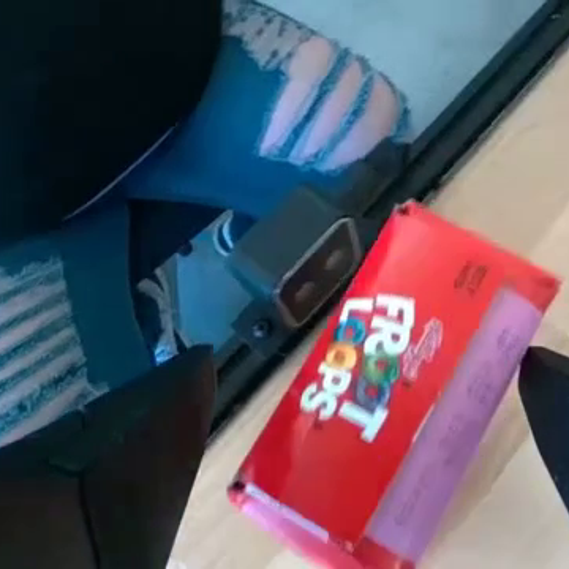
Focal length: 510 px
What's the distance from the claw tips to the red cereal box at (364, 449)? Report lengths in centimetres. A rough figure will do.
2 centimetres
